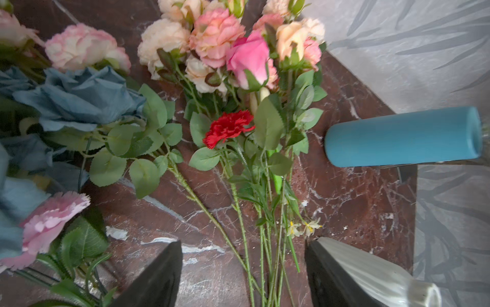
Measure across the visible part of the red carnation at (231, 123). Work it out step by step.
Actual size ≈ 6.6 cm
Opposite edges: (204, 137), (252, 114)
Apparent size = √((252 − 204)² + (137 − 114)²) = 53 px
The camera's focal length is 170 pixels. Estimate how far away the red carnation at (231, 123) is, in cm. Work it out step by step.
Distance from the camera = focal length × actual size ÷ apparent size = 170 × 6.6 ÷ 53 = 21.2 cm
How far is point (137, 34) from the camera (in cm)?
24.7
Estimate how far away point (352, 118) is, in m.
0.48
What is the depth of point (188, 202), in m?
0.27
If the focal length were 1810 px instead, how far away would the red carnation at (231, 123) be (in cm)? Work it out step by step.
Distance from the camera = focal length × actual size ÷ apparent size = 1810 × 6.6 ÷ 53 = 225.4 cm
